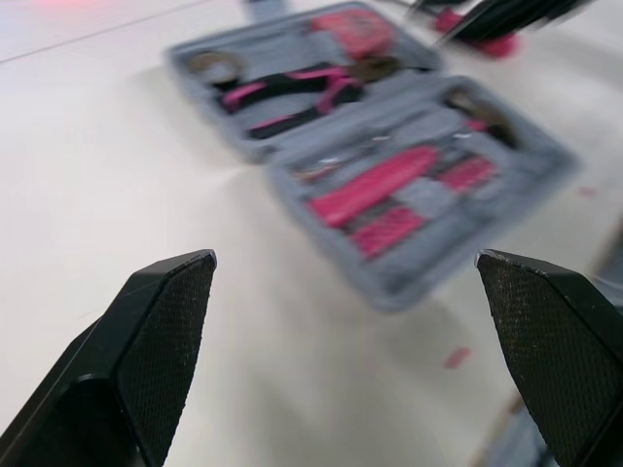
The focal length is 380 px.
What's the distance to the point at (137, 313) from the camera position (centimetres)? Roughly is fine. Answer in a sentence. Relative to the camera, the point at (137, 313) sits at a depth of 6cm.
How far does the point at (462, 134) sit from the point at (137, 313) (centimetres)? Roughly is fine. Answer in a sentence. The 3D distance between the point at (137, 313) and the point at (462, 134) comes to 27cm.
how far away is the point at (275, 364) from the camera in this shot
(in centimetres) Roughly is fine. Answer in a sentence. Measured from the camera, the point at (275, 364) is 18cm away.
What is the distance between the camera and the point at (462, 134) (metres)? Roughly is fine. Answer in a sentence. The range from the camera to the point at (462, 134) is 0.28m.
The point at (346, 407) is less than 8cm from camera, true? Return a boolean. False
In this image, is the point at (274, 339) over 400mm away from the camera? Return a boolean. False
